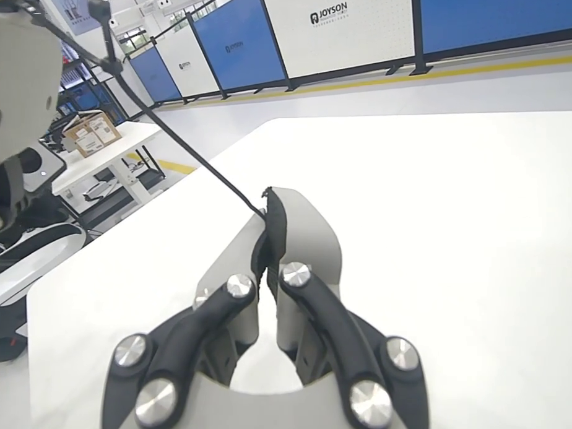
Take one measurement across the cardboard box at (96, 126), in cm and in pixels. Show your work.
Actual span ≈ 22.8 cm
Edge pixels: (73, 142), (109, 118)
Span in pixels = √((109 − 73)² + (142 − 118)²) = 43 px
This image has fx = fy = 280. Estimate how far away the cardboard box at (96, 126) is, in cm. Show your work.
Distance = focal length × actual span / span in pixels = 280 × 22.8 / 43 = 148.5 cm
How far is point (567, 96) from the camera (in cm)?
124.4
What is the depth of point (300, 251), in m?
0.096
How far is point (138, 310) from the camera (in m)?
0.323
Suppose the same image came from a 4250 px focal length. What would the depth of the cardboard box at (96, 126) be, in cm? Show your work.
Distance = focal length × actual span / span in pixels = 4250 × 22.8 / 43 = 2253.5 cm
